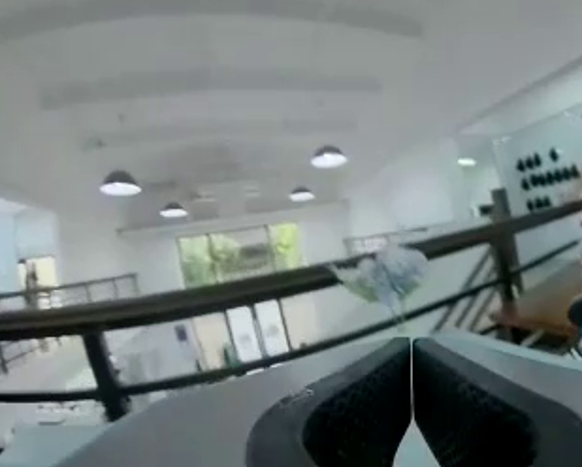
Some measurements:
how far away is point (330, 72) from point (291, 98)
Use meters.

Around 0.856 m.

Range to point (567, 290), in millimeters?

Around 658 mm.

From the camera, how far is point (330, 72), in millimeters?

Around 3788 mm.

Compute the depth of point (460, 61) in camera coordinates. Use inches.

Around 106.5 in.

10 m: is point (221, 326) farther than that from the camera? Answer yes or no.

No.

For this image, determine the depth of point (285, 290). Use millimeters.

Around 785 mm.

